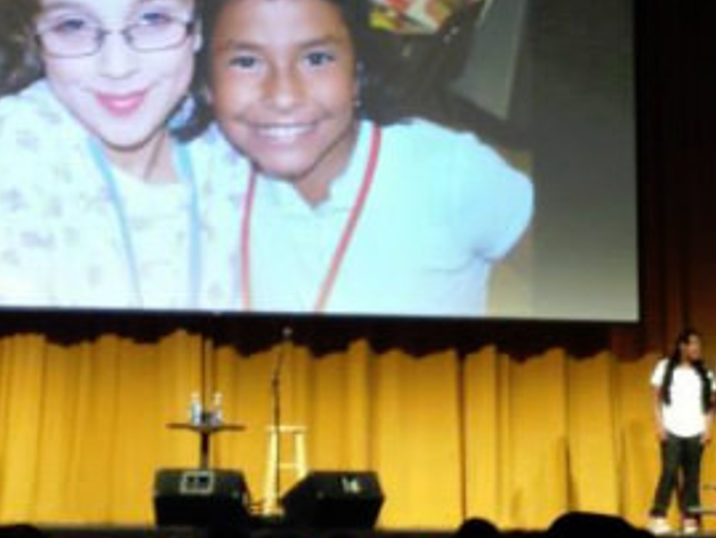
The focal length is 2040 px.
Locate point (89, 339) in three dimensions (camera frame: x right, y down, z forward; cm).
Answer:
(-202, 53, 1531)

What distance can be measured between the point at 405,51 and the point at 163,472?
13.7 ft

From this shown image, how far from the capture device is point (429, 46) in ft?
49.0

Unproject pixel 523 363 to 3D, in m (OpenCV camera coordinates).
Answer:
(1.28, 0.73, 15.86)

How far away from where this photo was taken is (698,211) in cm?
1603

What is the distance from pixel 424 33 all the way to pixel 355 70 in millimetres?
591

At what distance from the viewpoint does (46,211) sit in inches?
565

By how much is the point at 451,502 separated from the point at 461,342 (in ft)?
4.02

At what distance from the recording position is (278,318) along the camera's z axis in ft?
50.5

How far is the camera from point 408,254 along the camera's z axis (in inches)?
580

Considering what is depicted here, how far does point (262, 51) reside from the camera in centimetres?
1481

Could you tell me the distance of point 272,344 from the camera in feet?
51.0

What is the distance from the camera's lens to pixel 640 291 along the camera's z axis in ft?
50.5

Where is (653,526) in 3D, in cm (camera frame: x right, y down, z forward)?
(200, 173, 1392)

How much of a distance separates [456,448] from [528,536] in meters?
13.4

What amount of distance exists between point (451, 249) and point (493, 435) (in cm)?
174

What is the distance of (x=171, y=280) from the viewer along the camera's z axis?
47.5ft

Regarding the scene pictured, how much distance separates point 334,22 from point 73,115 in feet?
6.68
